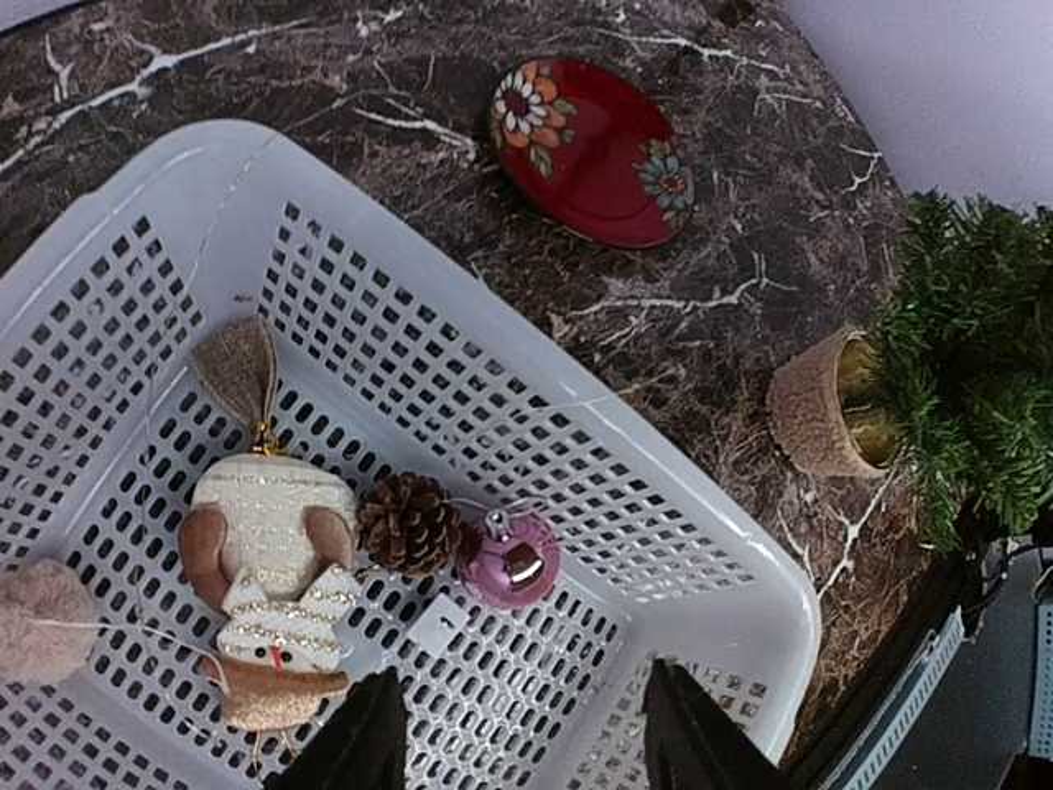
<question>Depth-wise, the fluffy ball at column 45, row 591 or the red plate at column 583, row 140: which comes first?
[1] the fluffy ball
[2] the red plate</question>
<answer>[1] the fluffy ball</answer>
